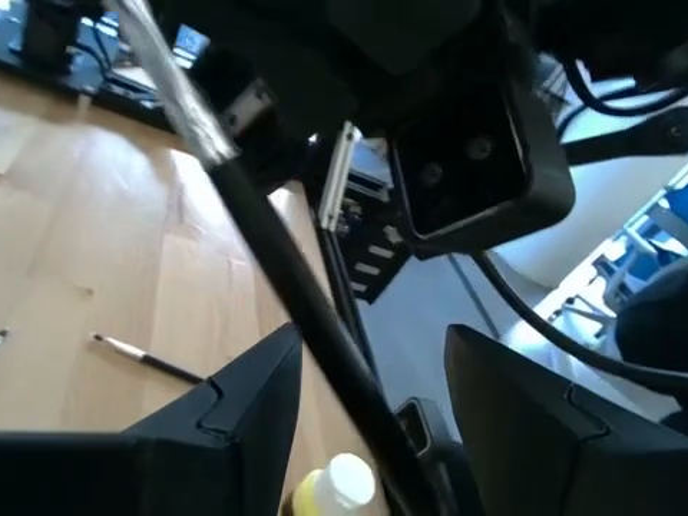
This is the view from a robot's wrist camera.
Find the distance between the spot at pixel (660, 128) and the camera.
It's 23.9 inches away.
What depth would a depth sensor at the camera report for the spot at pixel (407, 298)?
The depth is 91.7 inches.
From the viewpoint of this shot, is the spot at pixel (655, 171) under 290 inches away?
Yes
